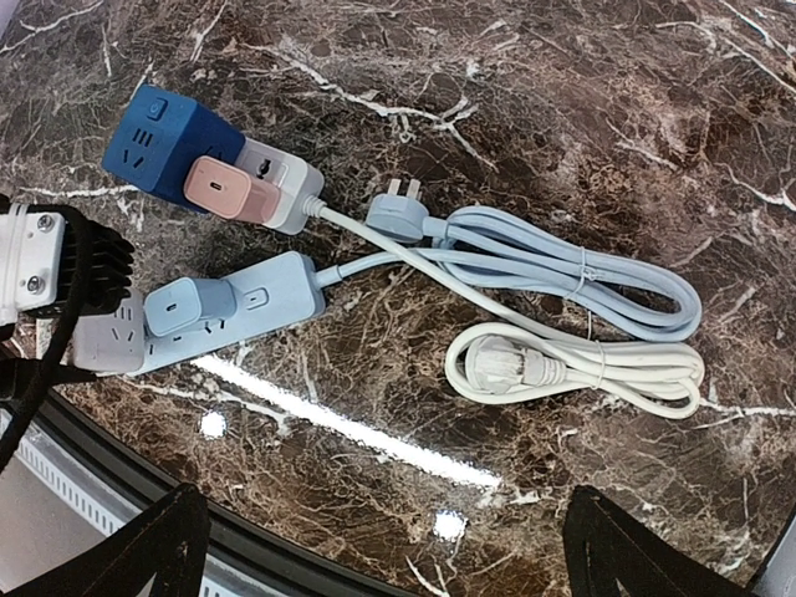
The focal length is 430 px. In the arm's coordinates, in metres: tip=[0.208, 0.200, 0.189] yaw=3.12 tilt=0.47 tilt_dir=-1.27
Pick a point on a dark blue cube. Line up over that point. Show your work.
Dark blue cube: pixel (167, 129)
Spot straight below the gripper: (433, 379)
Offset right in the image ≈ -0.139 m
Offset up in the image ≈ 0.148 m
Image right, in the arm's axes = (cos(yaw), sin(yaw)) = (cos(3.12), sin(3.12)) = (-1.000, 0.022)
Image up, in the arm's axes = (-sin(yaw), cos(yaw)) = (-0.022, -1.000)
Move = offset right · image right + offset up · image up = -0.139 · (-1.000, 0.022) + 0.148 · (-0.022, -1.000) = (0.136, -0.151) m
New position = tip + move = (0.208, 0.200) + (0.136, -0.151) = (0.344, 0.049) m
Length of the move = √(0.136² + (-0.151)²) = 0.203 m
Lined up before the move (within 0.02 m)? 0.203 ≥ 0.02, so no
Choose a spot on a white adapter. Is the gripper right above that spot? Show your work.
White adapter: pixel (300, 183)
Spot straight below the gripper: (433, 379)
Offset right in the image ≈ -0.079 m
Offset up in the image ≈ 0.125 m
Image right, in the arm's axes = (cos(yaw), sin(yaw)) = (cos(3.12), sin(3.12)) = (-1.000, 0.022)
Image up, in the arm's axes = (-sin(yaw), cos(yaw)) = (-0.022, -1.000)
Move = offset right · image right + offset up · image up = -0.079 · (-1.000, 0.022) + 0.125 · (-0.022, -1.000) = (0.076, -0.127) m
New position = tip + move = (0.208, 0.200) + (0.076, -0.127) = (0.284, 0.073) m
Length of the move = √(0.076² + (-0.127)²) = 0.148 m
Lined up (within 0.02 m)? 0.148 ≥ 0.02, so no
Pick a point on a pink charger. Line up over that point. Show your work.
Pink charger: pixel (228, 192)
Spot straight below the gripper: (433, 379)
Offset right in the image ≈ -0.105 m
Offset up in the image ≈ 0.112 m
Image right, in the arm's axes = (cos(yaw), sin(yaw)) = (cos(3.12), sin(3.12)) = (-1.000, 0.022)
Image up, in the arm's axes = (-sin(yaw), cos(yaw)) = (-0.022, -1.000)
Move = offset right · image right + offset up · image up = -0.105 · (-1.000, 0.022) + 0.112 · (-0.022, -1.000) = (0.103, -0.114) m
New position = tip + move = (0.208, 0.200) + (0.103, -0.114) = (0.311, 0.086) m
Length of the move = √(0.103² + (-0.114)²) = 0.154 m
Lined up before the move (within 0.02 m)? 0.154 ≥ 0.02, so no
